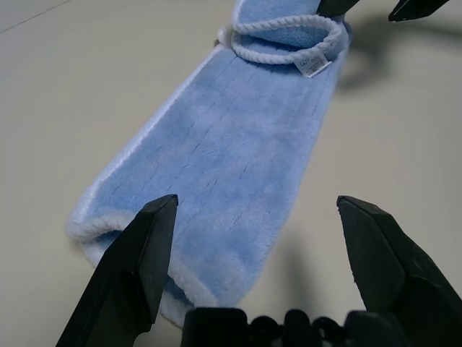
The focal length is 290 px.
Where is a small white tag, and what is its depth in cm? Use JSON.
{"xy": [310, 66], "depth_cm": 21.7}
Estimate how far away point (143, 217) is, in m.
0.10
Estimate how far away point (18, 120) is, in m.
0.23
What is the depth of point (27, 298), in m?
0.15
